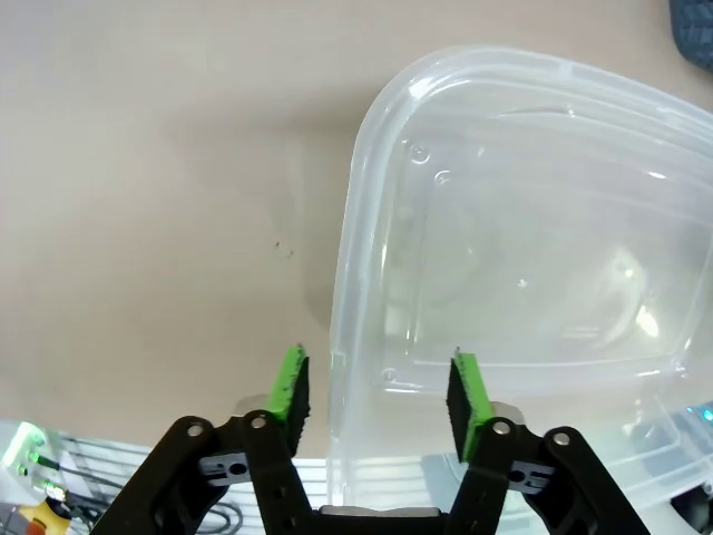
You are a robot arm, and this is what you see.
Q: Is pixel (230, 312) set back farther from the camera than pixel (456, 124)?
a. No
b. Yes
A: b
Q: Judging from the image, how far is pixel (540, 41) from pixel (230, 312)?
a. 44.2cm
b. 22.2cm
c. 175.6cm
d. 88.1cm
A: b
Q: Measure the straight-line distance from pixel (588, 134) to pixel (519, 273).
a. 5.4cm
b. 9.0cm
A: b
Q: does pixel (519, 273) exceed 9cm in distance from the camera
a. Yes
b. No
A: a
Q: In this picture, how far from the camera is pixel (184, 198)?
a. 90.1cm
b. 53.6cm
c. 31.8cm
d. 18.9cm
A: d
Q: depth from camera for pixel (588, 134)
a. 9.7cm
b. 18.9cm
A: b
